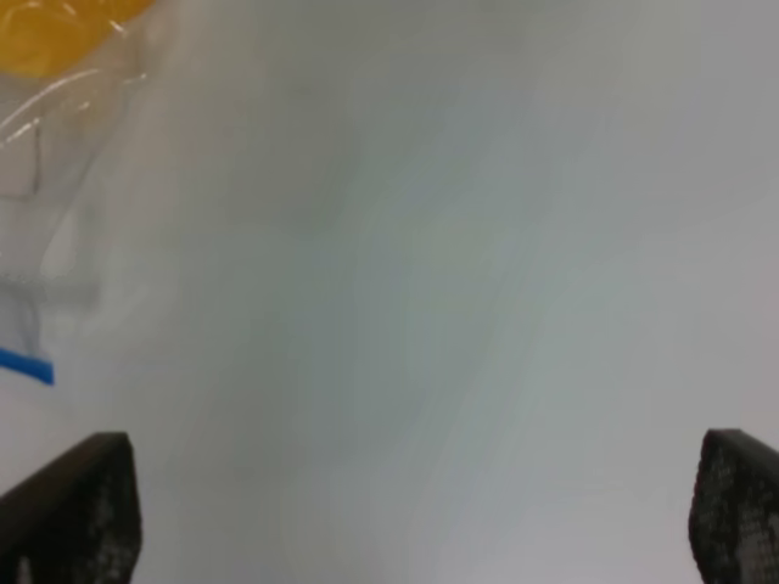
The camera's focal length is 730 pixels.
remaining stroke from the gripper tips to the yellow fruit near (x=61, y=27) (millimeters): 243
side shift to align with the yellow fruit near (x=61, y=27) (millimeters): left 145
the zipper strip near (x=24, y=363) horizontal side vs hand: left
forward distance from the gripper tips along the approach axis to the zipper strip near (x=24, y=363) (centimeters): 19.0
